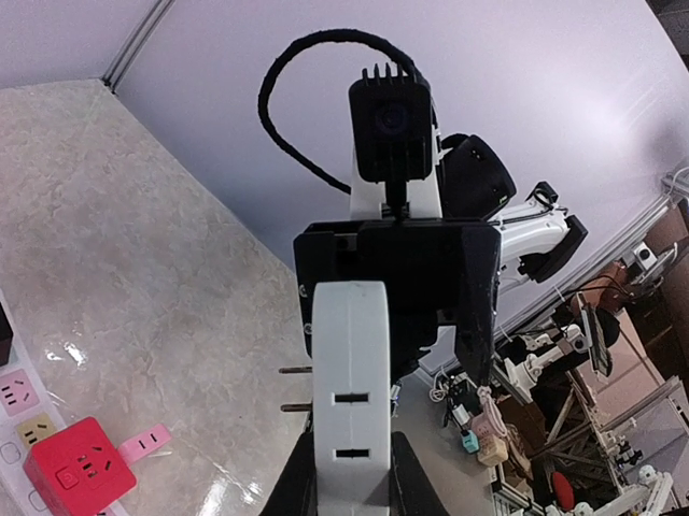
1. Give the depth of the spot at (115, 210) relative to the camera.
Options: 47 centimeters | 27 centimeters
47 centimeters
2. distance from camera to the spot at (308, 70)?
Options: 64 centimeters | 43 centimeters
64 centimeters
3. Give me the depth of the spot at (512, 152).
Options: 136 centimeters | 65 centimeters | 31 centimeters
65 centimeters
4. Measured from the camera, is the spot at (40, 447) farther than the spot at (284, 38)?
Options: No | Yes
No
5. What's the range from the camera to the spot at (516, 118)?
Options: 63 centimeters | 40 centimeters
63 centimeters
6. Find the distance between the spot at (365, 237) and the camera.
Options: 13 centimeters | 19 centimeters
19 centimeters
